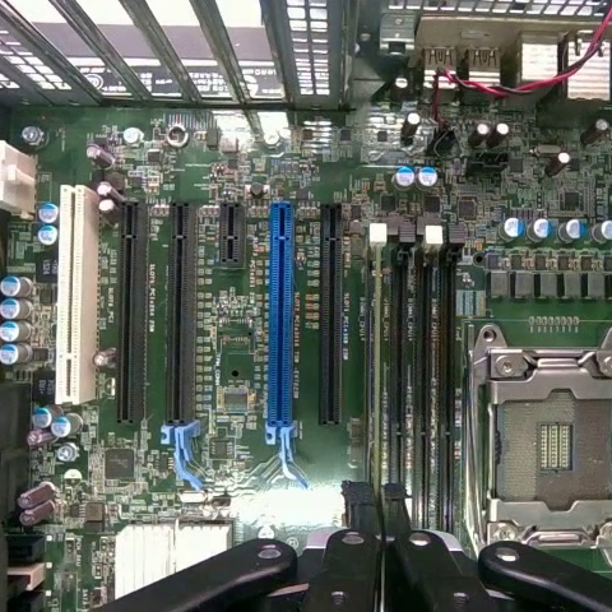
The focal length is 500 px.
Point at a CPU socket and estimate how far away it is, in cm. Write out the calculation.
Position in the image: (557, 458)
Edges: (561, 348), (561, 547)
Size in the image = 547 − 348 = 199 px
Actual size ≈ 8.4 cm
Depth = focal length × actual size / size in the image = 500 × 8.4 / 199 = 21.1 cm
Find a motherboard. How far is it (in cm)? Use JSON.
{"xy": [372, 293], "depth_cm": 21.4}
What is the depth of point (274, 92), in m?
0.20
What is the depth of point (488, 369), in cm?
21.3
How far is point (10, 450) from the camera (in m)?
0.19
